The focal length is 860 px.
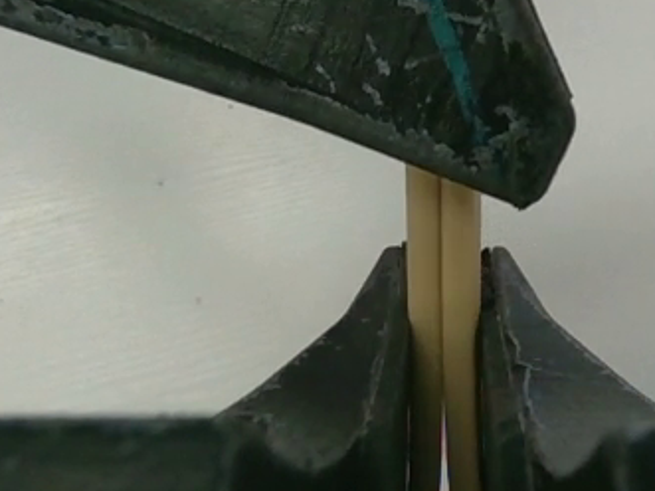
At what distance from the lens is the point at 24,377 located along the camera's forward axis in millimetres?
443

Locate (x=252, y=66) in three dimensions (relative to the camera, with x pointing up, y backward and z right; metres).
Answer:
(0.019, -0.092, -0.008)

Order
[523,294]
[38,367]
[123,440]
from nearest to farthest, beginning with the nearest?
[123,440] → [523,294] → [38,367]

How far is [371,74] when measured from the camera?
0.092 meters

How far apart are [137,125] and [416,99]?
386mm

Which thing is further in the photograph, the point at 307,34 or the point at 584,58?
the point at 584,58

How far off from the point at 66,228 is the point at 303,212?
4.63 inches

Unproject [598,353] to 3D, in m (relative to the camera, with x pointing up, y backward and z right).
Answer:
(-0.056, -0.436, 0.141)

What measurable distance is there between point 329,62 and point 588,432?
46 millimetres

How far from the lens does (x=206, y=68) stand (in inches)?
3.58

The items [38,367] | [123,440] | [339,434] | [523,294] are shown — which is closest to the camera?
[123,440]

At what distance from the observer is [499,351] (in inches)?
3.80

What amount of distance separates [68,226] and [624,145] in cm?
29.5

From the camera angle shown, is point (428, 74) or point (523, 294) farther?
point (523, 294)

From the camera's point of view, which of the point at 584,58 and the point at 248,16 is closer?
the point at 248,16

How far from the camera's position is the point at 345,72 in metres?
0.092

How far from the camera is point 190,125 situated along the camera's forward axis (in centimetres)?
45.9

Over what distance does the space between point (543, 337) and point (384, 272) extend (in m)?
0.034

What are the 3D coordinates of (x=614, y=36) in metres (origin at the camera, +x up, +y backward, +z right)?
(0.119, -0.462, 0.163)

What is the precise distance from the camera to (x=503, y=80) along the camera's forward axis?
90 millimetres

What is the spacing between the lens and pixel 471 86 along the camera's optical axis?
91 mm

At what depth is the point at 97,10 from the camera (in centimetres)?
9.1

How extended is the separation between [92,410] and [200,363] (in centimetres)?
5.4
